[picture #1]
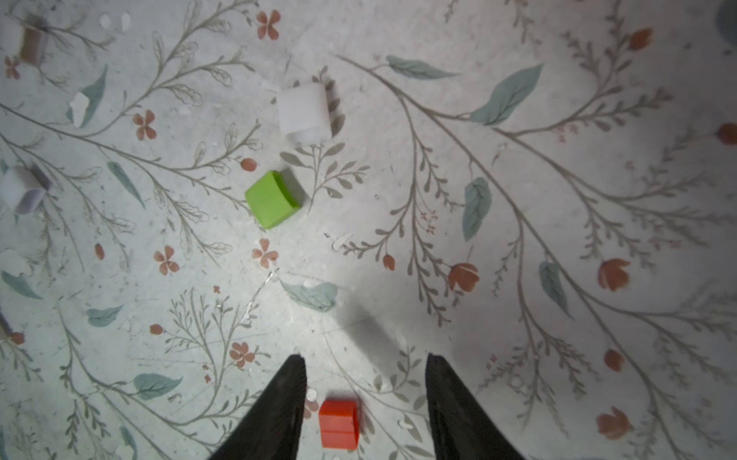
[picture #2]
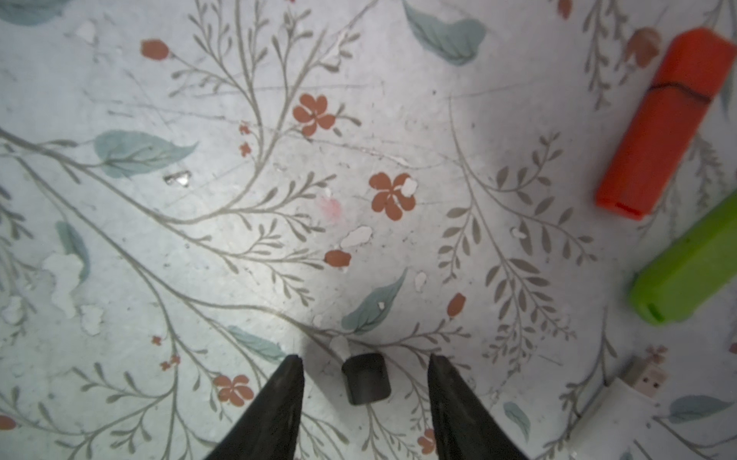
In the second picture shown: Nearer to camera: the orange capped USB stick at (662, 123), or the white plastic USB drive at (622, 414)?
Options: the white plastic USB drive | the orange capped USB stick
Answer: the orange capped USB stick
